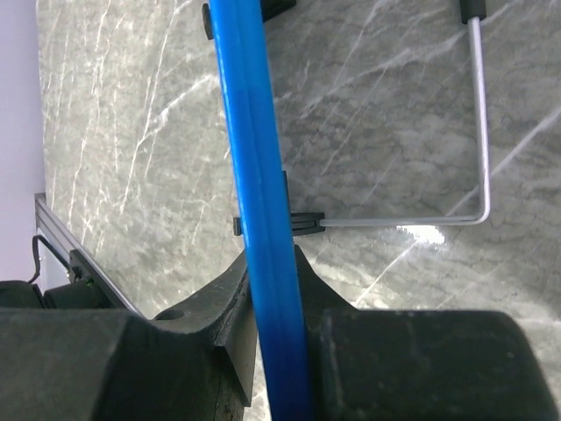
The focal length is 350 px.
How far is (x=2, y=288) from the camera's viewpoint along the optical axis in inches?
16.82

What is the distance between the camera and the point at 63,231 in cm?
60.9

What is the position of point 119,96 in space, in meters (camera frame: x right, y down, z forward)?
(-0.196, -0.131, 0.399)

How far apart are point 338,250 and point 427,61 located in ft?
0.405

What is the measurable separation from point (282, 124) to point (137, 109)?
0.698ft

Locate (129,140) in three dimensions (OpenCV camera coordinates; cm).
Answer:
(-18.5, -7.9, 39.9)

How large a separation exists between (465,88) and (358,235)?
10.1 cm

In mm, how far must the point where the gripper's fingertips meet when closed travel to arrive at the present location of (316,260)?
100

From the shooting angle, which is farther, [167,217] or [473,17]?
[167,217]

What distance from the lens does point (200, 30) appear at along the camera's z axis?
0.289 m

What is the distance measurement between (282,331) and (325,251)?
0.576 feet

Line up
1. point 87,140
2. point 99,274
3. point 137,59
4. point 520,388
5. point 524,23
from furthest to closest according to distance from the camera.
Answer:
point 99,274
point 87,140
point 137,59
point 524,23
point 520,388

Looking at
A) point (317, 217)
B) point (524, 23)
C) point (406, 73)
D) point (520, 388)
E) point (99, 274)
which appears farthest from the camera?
point (99, 274)

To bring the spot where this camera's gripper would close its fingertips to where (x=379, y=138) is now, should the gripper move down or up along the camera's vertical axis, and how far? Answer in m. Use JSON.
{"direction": "up", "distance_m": 0.060}

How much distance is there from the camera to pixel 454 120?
0.174 meters

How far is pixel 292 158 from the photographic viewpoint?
0.245m

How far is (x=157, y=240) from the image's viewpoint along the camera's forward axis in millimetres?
390

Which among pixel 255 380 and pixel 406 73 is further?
pixel 255 380

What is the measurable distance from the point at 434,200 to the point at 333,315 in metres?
0.170

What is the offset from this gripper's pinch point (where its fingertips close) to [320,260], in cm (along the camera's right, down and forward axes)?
(2.8, 1.8, 9.3)

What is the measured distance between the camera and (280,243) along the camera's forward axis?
2.55 inches

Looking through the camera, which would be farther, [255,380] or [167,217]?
[167,217]

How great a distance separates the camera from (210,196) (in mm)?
313

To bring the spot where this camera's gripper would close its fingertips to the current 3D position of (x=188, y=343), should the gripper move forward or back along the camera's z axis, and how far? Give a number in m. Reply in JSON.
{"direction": "back", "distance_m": 0.104}

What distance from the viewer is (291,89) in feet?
0.778

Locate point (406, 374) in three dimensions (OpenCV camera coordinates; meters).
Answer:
(0.010, 0.015, 0.030)
